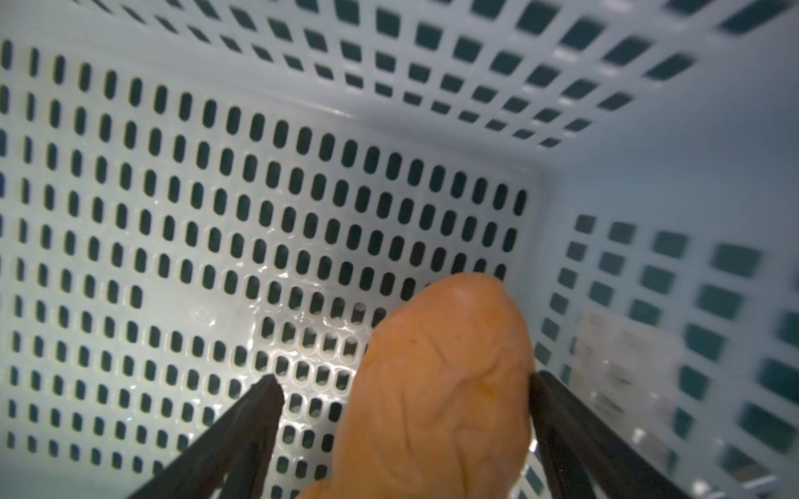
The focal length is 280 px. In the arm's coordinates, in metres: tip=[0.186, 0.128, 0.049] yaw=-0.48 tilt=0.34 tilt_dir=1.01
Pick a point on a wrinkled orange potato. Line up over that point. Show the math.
Wrinkled orange potato: at (441, 389)
Where the gripper would land: (400, 397)
Gap right in the image: about 0.012 m
Gap up in the image: about 0.009 m
Image right, in the arm's axes = (cos(yaw), sin(yaw)) = (cos(-0.48), sin(-0.48)) = (0.887, -0.462)
Image up, in the arm's axes = (-sin(yaw), cos(yaw)) = (0.462, 0.887)
Move = gap right * image right + gap up * image up = 0.012 * (0.887, -0.462) + 0.009 * (0.462, 0.887) = (0.015, 0.002) m
New position = tip + move = (0.186, 0.128) + (0.015, 0.002) = (0.201, 0.130) m
Distance to move = sqrt(0.015^2 + 0.002^2) = 0.015 m
Already lined up (within 0.02 m)? 0.015 < 0.02, so yes
